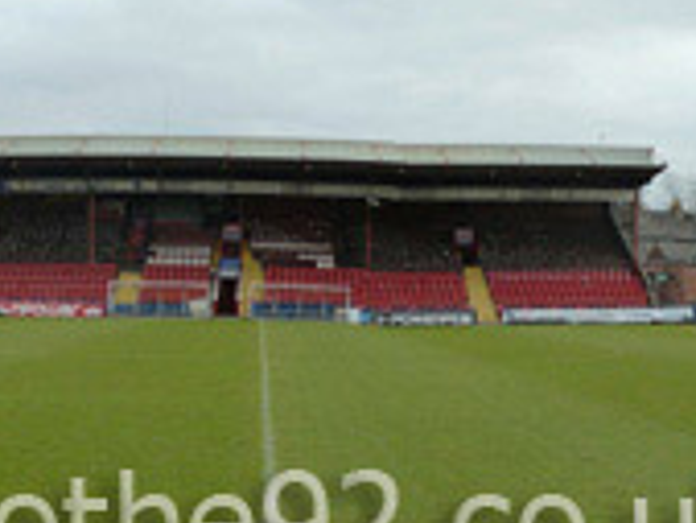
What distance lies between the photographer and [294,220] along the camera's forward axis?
64649 millimetres

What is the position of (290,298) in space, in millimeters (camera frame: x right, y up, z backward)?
(-2147, -1142, -56294)

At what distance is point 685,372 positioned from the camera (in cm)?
2579

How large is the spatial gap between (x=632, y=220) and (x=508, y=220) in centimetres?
962

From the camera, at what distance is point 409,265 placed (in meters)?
63.2

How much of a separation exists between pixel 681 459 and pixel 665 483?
1.66 m

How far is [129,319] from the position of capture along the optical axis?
168 feet

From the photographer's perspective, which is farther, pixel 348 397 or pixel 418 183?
pixel 418 183

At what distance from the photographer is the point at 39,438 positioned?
14954 mm

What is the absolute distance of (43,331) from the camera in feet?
128

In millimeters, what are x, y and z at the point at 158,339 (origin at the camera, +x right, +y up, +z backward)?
(-3973, -1557, -36113)

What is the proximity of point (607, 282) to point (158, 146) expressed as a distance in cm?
1553

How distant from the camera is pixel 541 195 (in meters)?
65.8

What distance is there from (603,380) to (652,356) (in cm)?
721

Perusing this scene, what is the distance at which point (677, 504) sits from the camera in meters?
11.6

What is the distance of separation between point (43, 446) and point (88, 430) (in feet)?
4.96

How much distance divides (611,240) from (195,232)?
1448cm

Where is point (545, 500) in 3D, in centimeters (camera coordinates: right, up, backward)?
(109, -144, -1135)

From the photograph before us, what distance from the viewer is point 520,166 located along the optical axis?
63217mm

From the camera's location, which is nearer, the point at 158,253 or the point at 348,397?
the point at 348,397
